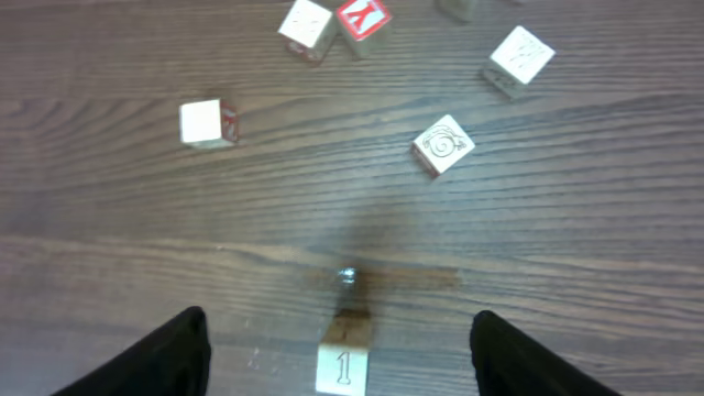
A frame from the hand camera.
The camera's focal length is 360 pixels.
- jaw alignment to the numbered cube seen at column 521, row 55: right by 0.113m, up by 0.059m
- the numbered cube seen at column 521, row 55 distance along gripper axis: 0.180m
